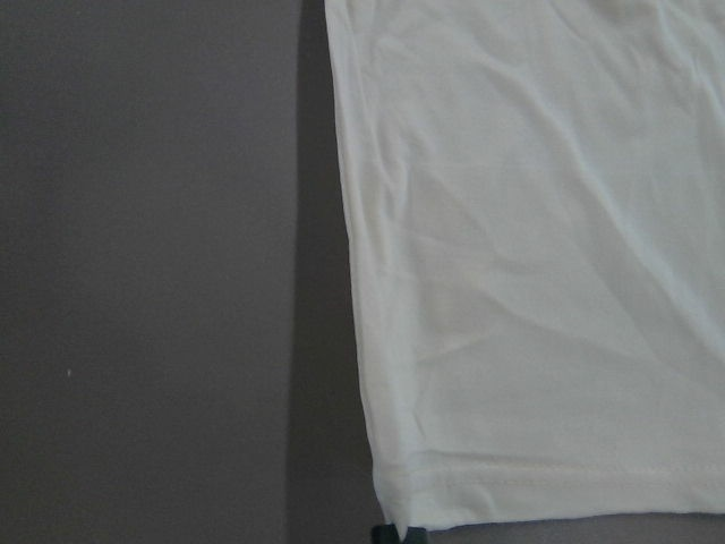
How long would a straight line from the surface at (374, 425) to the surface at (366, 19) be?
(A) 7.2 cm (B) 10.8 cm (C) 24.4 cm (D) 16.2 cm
D
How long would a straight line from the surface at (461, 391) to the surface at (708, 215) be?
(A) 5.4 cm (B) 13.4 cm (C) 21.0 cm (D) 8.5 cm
B
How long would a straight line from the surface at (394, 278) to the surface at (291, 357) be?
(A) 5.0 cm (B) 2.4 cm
A
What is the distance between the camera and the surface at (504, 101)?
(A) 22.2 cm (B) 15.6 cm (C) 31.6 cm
A
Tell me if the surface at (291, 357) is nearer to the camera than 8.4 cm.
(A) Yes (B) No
B
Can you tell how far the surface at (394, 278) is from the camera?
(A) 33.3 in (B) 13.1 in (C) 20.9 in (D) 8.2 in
D
